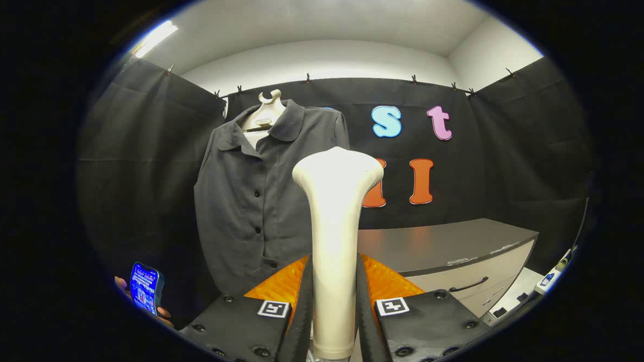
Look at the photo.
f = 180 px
I need the depth offset of the point at 277,87 relative to the point at 323,141, please. Answer: 81.5 cm.
Depth-wise, which is further back, the point at 432,227 or the point at 396,206? Answer: The point at 396,206.
What depth does the camera see the point at 415,277 at? Answer: 27.9 cm.
Which one is more distant from the lens: the point at 290,231 or the point at 474,209? Answer: The point at 474,209.
